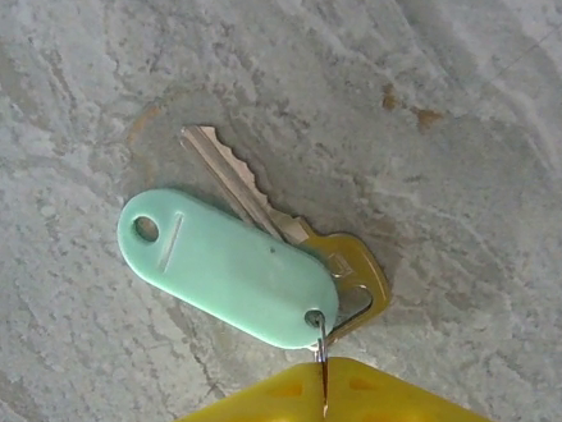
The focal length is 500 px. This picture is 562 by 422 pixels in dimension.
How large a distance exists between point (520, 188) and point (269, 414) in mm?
60

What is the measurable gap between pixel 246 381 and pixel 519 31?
91 mm

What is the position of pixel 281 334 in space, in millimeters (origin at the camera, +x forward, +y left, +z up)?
(105, 0, -26)

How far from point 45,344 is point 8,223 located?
0.031m

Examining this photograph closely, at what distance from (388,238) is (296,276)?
0.81 inches

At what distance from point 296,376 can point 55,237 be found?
0.207 ft

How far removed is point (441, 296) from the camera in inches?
3.92

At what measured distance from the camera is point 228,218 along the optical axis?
0.103 m

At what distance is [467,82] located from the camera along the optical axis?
0.086m

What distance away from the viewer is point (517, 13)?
81 millimetres

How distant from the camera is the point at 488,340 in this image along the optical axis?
0.329 feet

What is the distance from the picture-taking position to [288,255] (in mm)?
103

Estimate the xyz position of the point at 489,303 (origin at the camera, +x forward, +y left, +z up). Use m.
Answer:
(0.098, -0.042, -0.019)

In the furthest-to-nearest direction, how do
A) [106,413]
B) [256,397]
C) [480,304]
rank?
[106,413] → [480,304] → [256,397]

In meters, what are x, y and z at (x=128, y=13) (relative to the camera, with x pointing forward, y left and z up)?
(0.095, 0.028, 0.037)

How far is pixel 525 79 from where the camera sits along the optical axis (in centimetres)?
8.4

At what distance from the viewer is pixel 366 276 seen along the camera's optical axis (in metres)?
0.101

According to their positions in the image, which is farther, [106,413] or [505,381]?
[106,413]

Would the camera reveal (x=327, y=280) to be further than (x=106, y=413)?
No

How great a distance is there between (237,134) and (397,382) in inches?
2.11

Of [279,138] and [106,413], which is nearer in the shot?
[279,138]

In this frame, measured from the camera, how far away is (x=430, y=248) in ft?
0.318

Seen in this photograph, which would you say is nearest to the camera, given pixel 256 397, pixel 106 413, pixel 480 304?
pixel 256 397
